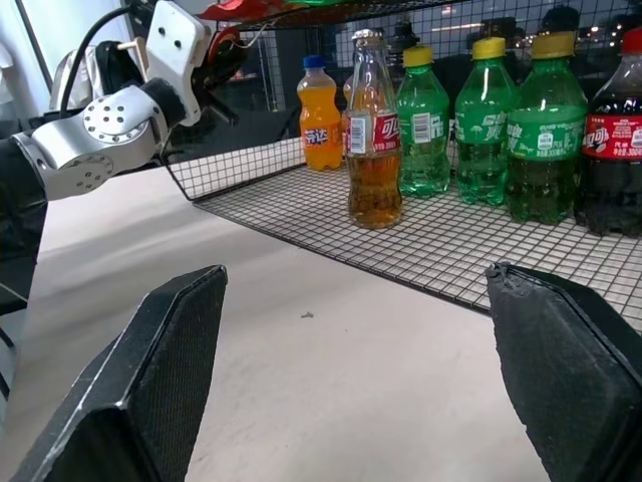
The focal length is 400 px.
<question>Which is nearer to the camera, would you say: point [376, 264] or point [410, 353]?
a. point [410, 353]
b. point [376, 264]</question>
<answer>a</answer>
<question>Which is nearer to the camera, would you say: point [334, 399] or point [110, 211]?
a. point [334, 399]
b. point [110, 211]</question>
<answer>a</answer>
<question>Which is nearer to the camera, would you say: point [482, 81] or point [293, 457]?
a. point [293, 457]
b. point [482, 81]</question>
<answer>a</answer>
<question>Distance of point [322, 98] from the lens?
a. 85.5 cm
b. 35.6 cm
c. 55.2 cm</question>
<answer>c</answer>
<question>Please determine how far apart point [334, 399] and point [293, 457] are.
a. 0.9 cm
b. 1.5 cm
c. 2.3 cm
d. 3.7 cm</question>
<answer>d</answer>
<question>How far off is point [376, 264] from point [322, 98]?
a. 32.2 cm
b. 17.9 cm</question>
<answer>a</answer>
